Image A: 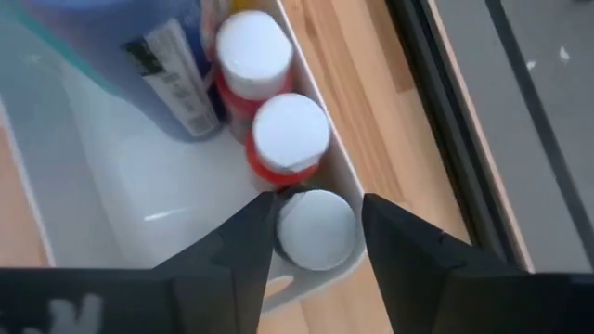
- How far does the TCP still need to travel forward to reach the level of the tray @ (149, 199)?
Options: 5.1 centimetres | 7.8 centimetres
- 7.8 centimetres
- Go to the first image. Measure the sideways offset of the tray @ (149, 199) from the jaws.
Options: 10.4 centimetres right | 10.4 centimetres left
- 10.4 centimetres left
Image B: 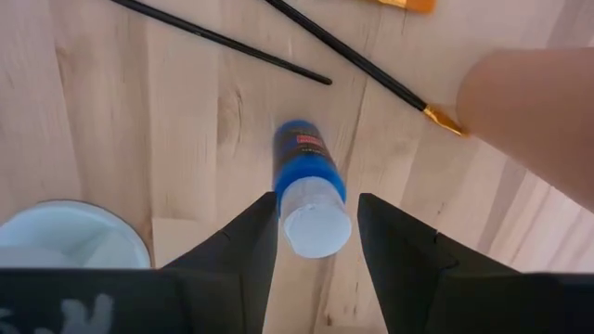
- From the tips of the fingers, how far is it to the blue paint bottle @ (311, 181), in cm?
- 1.5 centimetres.
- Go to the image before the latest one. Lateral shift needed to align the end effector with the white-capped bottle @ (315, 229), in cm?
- 0.3 centimetres left.
